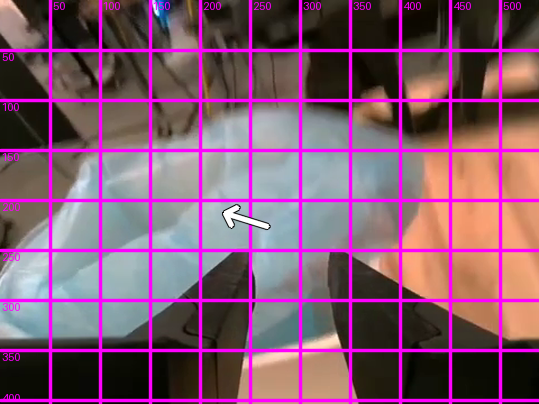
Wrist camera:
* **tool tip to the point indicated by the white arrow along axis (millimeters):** 67
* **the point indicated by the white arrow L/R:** left
